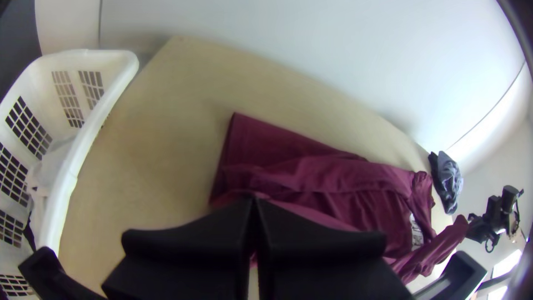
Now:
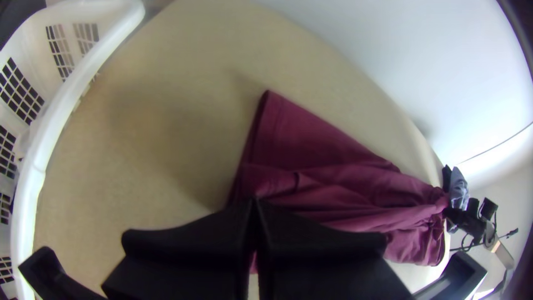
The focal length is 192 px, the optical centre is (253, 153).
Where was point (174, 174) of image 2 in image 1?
[172, 175]
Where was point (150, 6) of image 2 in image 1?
[141, 53]
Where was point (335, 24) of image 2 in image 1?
[296, 48]
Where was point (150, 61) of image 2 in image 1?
[148, 100]
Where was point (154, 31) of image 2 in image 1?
[147, 77]
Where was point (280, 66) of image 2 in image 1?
[245, 94]
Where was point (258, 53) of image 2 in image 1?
[227, 85]
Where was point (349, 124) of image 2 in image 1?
[310, 129]
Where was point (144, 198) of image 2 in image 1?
[151, 193]
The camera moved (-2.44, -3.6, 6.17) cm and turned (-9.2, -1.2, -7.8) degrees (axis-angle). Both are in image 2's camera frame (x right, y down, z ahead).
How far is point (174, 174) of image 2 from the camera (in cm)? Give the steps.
Same point in image 1: (172, 175)
Lens distortion: small
Without the rotation = (172, 175) rotated by (9.2, 1.2, 7.8) degrees = (177, 133)
Shift in y = 133 - 174 = -41 px
Pixels from centre = 133 - 153 = -20 px
Depth = (focal length × move down - pixels from centre × move ahead) / shift = (192 × (-3.6) - (-20) × 6.17) / (-41) = (-691.2 - (-123.4)) / (-41) = -567.8 / (-41) = 13.8 cm
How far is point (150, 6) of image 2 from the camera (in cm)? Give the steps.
Same point in image 1: (141, 53)
Lens distortion: too large to triangulate
Depth ≈ 18.7 cm
